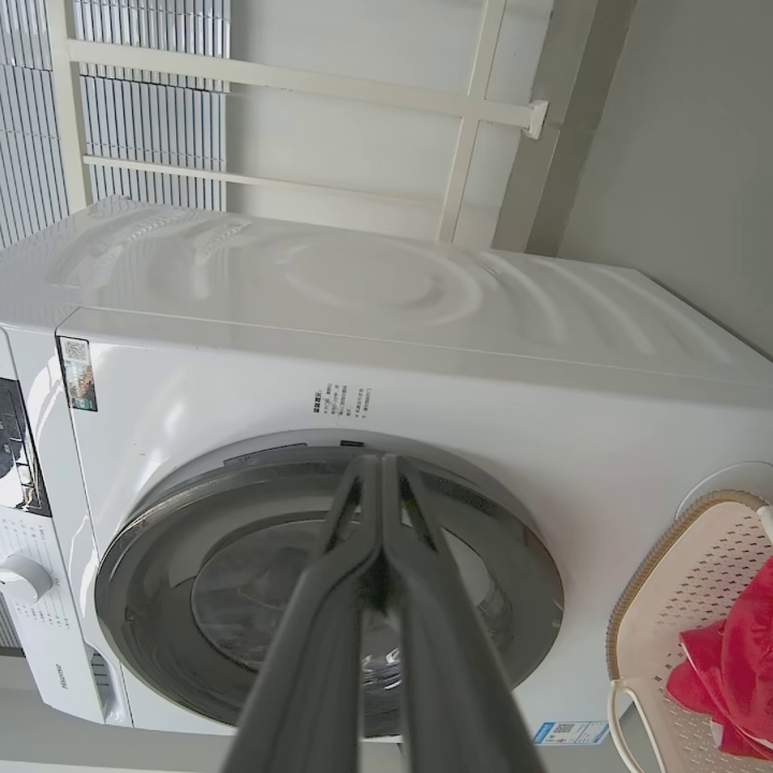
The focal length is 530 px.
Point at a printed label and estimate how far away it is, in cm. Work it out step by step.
Location: (76, 366)
Edges: (72, 338), (83, 410)
Span in the image = sqrt((83 - 72)**2 + (410 - 338)**2) = 73 px
Physical span ~ 6.5 cm
Distance = focal length * physical span / span in the image = 530 * 6.5 / 73 = 47.2 cm
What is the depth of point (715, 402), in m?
0.474
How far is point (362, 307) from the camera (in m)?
0.541
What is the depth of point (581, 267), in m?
0.833
